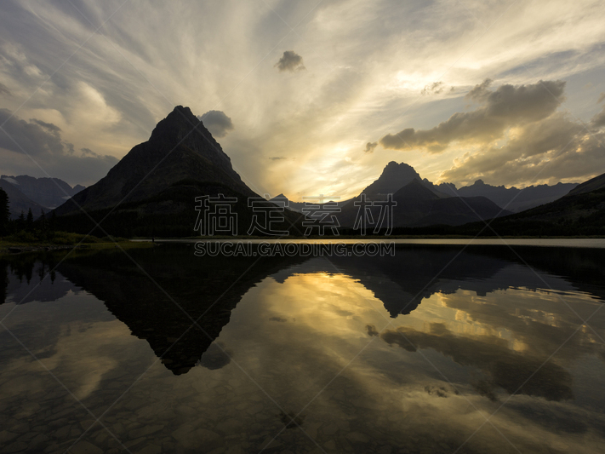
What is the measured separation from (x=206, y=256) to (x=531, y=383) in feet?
188

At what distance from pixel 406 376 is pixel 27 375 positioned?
13488 mm

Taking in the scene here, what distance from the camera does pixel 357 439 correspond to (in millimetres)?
6970

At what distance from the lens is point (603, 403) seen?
878 cm

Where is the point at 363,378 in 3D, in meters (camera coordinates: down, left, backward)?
(5.37, -2.14, -10.21)

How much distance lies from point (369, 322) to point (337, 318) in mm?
1868

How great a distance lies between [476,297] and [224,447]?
862 inches

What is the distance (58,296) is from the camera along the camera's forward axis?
72.0 feet

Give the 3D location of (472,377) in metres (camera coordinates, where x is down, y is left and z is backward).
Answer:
(5.34, -5.97, -10.31)

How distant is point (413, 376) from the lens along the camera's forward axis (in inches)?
407

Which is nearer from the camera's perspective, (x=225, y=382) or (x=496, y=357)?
(x=225, y=382)

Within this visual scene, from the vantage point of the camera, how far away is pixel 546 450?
268 inches

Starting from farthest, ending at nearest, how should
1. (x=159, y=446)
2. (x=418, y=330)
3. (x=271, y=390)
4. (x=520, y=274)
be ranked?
1. (x=520, y=274)
2. (x=418, y=330)
3. (x=271, y=390)
4. (x=159, y=446)

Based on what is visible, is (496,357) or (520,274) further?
(520,274)

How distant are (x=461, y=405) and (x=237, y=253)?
63.1 metres

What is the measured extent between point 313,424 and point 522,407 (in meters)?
6.17

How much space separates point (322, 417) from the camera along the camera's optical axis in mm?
7939

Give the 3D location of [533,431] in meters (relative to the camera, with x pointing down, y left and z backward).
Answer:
(5.25, -5.90, -7.53)

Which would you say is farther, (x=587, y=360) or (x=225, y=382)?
(x=587, y=360)

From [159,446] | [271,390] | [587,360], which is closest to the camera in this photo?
[159,446]

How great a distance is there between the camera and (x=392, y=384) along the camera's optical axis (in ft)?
32.0

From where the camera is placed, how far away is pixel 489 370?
10913 mm

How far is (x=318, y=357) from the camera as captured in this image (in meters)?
12.0
